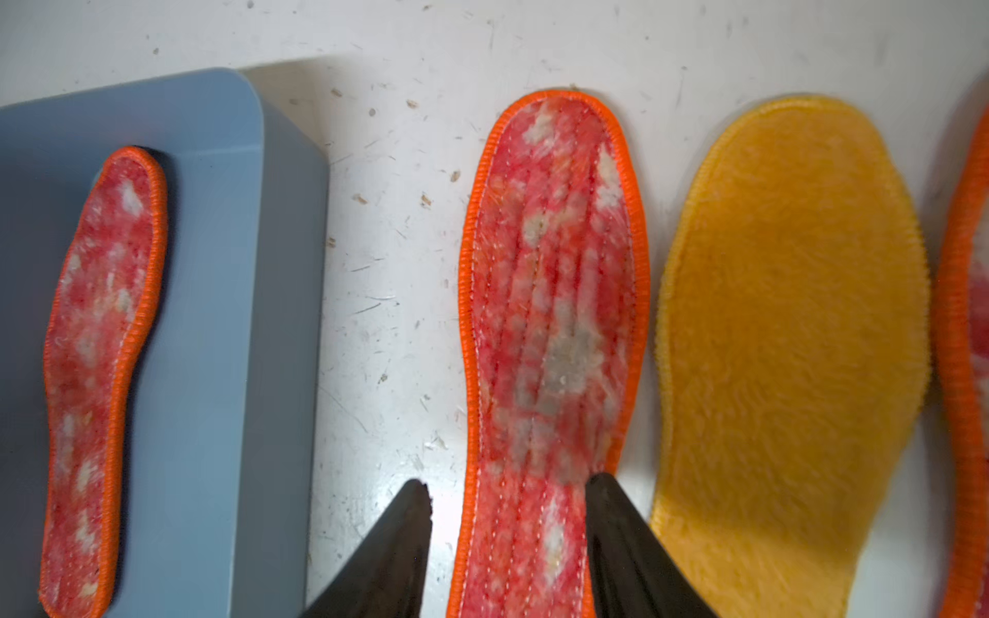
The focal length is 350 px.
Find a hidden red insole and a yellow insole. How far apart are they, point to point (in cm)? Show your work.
Hidden red insole: pixel (554, 254), depth ≈ 13.4 cm
Yellow insole: pixel (791, 348), depth ≈ 11.6 cm
Offset across the image ≈ 8.3 cm
Depth offset = 13.4 - 11.6 = 1.8 cm
Total distance = √(offset across the image² + depth offset²) = √(8.3² + 1.8²) = 8.5 cm
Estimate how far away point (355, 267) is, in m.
0.164
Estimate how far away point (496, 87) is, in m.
0.154
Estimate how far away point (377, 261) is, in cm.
16.1
